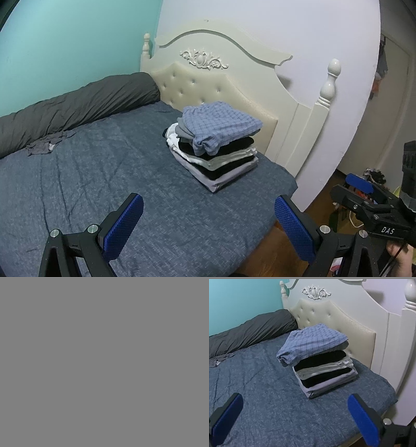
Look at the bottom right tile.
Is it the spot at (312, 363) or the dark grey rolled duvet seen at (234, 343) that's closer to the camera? spot at (312, 363)
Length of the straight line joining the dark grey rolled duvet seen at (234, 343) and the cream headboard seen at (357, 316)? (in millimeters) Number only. 1042
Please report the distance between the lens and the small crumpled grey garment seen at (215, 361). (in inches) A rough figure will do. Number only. 35
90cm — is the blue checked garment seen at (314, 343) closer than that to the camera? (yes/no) Yes
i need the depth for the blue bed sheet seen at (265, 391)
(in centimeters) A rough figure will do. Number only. 60
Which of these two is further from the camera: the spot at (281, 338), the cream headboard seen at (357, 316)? spot at (281, 338)
